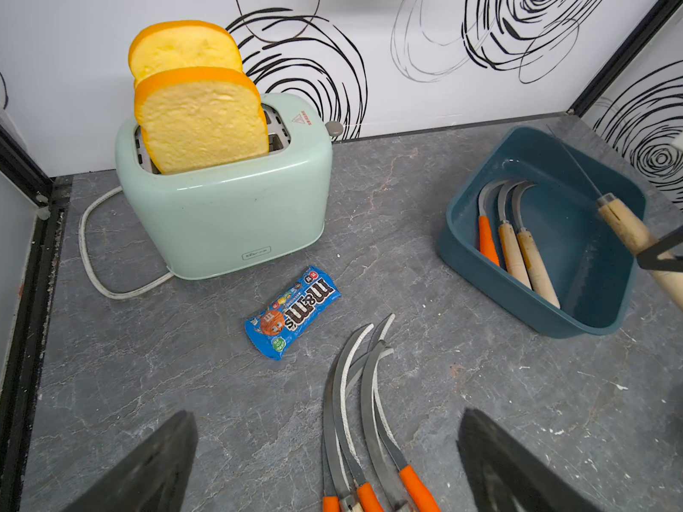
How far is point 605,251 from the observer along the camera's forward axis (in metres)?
0.501

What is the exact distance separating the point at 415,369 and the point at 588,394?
0.232 meters

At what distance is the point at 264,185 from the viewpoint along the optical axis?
0.955ft

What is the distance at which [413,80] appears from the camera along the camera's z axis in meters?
0.572

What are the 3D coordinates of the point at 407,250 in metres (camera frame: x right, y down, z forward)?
(0.103, -0.008, 0.464)

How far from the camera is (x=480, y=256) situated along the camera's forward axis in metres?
0.387

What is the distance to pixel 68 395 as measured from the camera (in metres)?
0.295

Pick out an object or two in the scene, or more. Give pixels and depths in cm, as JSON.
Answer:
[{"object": "dark teal storage box", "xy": [515, 299], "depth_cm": 39.5}, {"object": "wooden-handled sickle", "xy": [629, 230], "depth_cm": 32.4}]

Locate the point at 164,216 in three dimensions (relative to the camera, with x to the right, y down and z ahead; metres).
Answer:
(-0.173, -0.036, 0.270)

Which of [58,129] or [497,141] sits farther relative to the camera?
[497,141]

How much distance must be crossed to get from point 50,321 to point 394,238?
472 mm

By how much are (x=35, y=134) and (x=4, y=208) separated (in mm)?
113

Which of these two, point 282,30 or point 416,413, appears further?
point 282,30

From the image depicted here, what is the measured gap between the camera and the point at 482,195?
541 mm

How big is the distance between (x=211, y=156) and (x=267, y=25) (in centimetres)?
27.4

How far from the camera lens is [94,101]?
408 millimetres

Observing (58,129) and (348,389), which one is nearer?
(348,389)

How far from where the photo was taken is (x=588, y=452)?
0.356 meters
